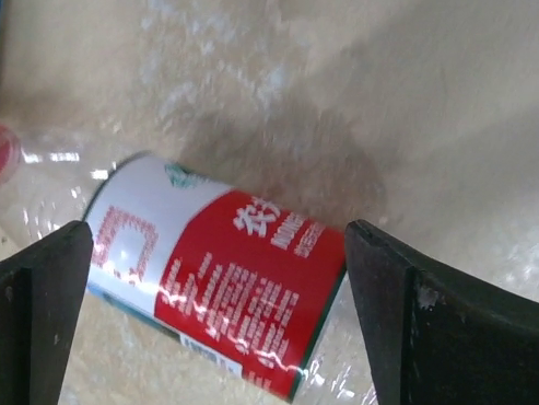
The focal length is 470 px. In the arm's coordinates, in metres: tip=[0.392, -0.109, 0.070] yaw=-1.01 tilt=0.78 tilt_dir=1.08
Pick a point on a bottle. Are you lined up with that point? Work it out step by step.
Bottle: pixel (218, 265)
Going straight down, the gripper lands at: (232, 219)
Gap right in the image: about -0.001 m
Gap up in the image: about -0.013 m
Image right, in the arm's axes = (cos(yaw), sin(yaw)) = (cos(-1.01), sin(-1.01)) = (0.532, -0.847)
Image up, in the arm's axes = (-sin(yaw), cos(yaw)) = (0.847, 0.532)
Move = gap right * image right + gap up * image up = -0.001 * (0.532, -0.847) + (-0.013) * (0.847, 0.532) = (-0.012, -0.006) m
New position = tip + move = (0.392, -0.109) + (-0.012, -0.006) = (0.380, -0.115) m
Distance to move = sqrt((-0.012)^2 + (-0.006)^2) = 0.013 m
Lined up (within 0.02 m)? 0.013 < 0.02, so yes
